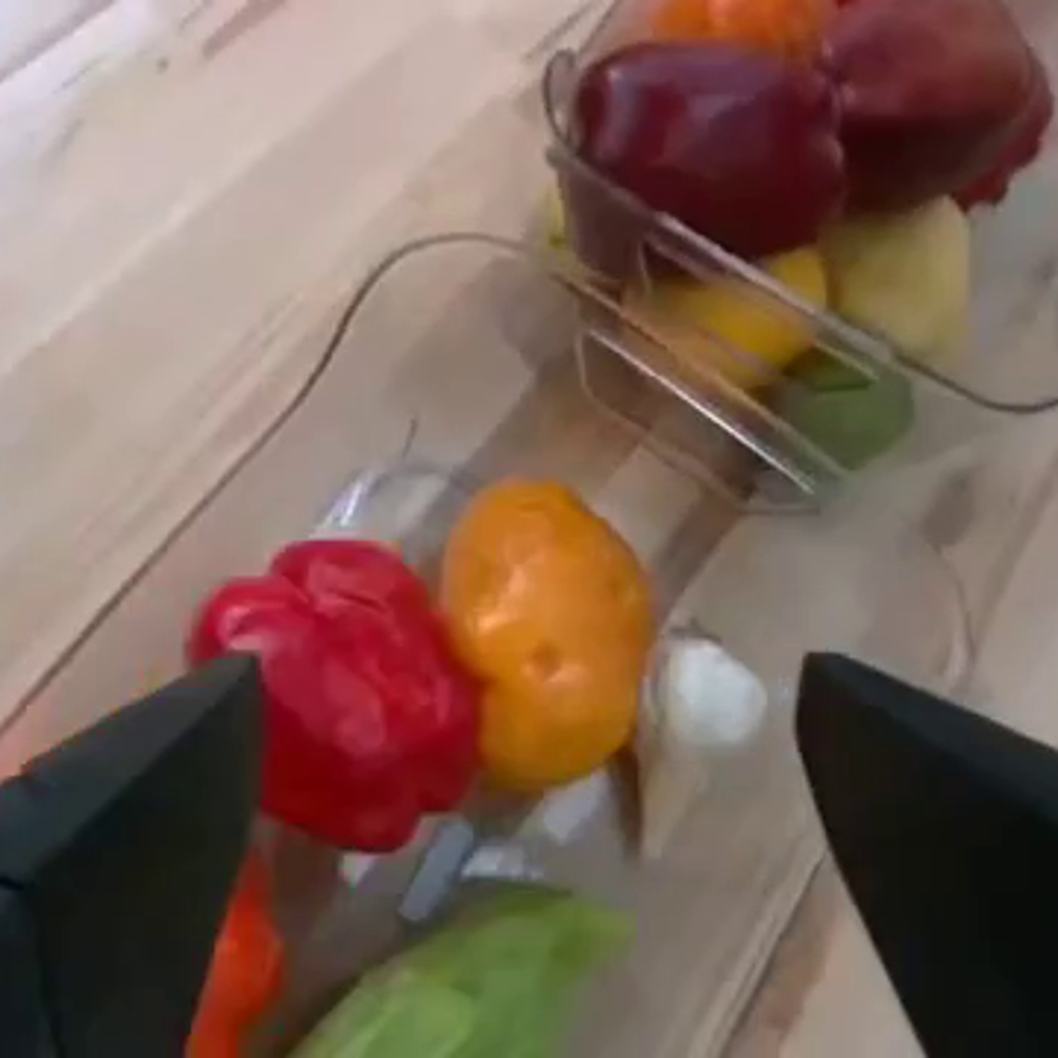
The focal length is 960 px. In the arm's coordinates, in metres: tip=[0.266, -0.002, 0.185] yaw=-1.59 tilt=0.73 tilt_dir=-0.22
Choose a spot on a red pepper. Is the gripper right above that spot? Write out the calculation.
Red pepper: at (362, 692)
Going straight down, the gripper lands at: (408, 804)
Error right in the picture ≈ -0.012 m
Error up in the picture ≈ 0.025 m
Picture right, in the arm's axes = (cos(yaw), sin(yaw)) = (cos(-1.59), sin(-1.59)) = (-0.019, -1.000)
Picture up, in the arm's axes = (-sin(yaw), cos(yaw)) = (1.000, -0.019)
Move = error right × picture right + error up × picture up = -0.012 × (-0.019, -1.000) + 0.025 × (1.000, -0.019) = (0.025, 0.012) m
New position = tip + move = (0.266, -0.002) + (0.025, 0.012) = (0.291, 0.010) m
Length of the move = √(0.025² + 0.012²) = 0.028 m
Lined up (within 0.02 m)? 0.028 ≥ 0.02, so no
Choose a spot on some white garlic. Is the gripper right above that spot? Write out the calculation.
White garlic: at (703, 700)
Going straight down, the gripper lands at: (408, 804)
Error right in the picture ≈ 0.088 m
Error up in the picture ≈ 0.033 m
Picture right, in the arm's axes = (cos(yaw), sin(yaw)) = (cos(-1.59), sin(-1.59)) = (-0.019, -1.000)
Picture up, in the arm's axes = (-sin(yaw), cos(yaw)) = (1.000, -0.019)
Move = error right × picture right + error up × picture up = 0.088 × (-0.019, -1.000) + 0.033 × (1.000, -0.019) = (0.031, -0.089) m
New position = tip + move = (0.266, -0.002) + (0.031, -0.089) = (0.297, -0.091) m
Length of the move = √(0.031² + (-0.089)²) = 0.094 m
Lined up (within 0.02 m)? 0.094 ≥ 0.02, so no
